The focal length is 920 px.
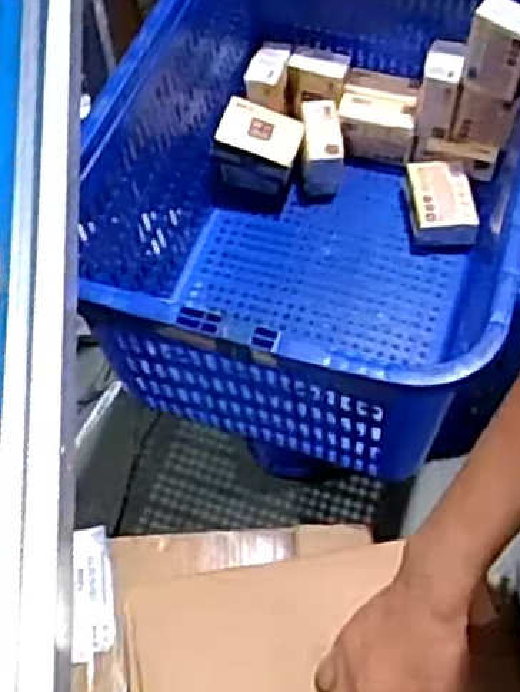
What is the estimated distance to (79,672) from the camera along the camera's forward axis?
0.884 meters

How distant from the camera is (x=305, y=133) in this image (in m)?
1.279

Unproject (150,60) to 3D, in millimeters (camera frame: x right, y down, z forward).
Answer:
(-141, -367, 1160)

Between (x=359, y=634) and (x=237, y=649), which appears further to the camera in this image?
(x=237, y=649)

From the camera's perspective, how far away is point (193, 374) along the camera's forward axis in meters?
1.066

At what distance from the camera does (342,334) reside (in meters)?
1.215

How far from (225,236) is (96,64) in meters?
0.296

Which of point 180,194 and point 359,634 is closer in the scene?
point 359,634

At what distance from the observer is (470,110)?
1.214 m

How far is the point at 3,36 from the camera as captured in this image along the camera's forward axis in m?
0.962

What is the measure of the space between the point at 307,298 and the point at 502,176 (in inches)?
12.41

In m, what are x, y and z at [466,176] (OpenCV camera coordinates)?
(0.282, -0.232, 1.247)

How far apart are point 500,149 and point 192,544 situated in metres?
0.679

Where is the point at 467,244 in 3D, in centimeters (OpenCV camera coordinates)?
(28.1, -13.8, 124.6)

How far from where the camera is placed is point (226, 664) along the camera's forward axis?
65.5cm

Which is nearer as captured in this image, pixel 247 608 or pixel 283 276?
pixel 247 608

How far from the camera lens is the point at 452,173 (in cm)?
124.7

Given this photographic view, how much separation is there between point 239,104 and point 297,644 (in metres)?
0.839

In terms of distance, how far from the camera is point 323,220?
131.8cm

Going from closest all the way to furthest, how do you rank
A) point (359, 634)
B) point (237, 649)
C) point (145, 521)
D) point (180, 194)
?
point (359, 634) < point (237, 649) < point (180, 194) < point (145, 521)

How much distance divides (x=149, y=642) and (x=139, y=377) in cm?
48.5

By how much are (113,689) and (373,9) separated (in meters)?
0.913

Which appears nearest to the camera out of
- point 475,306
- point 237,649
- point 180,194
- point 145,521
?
point 237,649
